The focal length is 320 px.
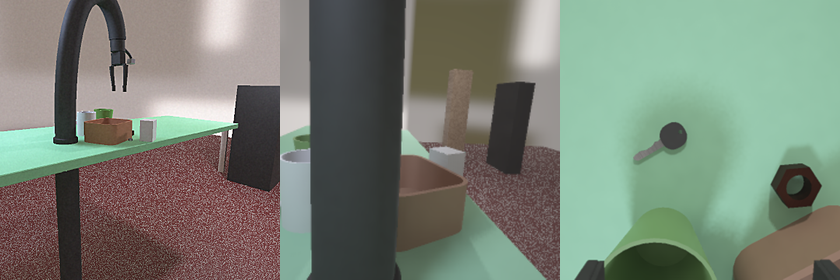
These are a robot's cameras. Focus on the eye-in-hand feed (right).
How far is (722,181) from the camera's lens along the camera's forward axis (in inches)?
12.94

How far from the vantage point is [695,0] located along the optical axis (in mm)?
306

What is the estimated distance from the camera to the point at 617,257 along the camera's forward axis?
27.2 cm

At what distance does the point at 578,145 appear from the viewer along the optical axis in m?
0.316

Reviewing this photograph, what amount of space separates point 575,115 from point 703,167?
5.35 inches

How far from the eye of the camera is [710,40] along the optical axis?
0.312m

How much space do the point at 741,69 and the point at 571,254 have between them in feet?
0.831

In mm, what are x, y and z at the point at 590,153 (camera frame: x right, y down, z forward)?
(-109, 14, 317)

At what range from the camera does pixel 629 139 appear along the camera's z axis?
0.318m

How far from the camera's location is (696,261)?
300mm

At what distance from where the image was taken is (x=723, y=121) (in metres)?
0.322

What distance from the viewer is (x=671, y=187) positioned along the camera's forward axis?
326 mm

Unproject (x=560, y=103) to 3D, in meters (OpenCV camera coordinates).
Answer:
(-0.135, -0.035, 0.310)

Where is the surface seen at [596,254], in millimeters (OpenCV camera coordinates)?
(-107, 119, 330)
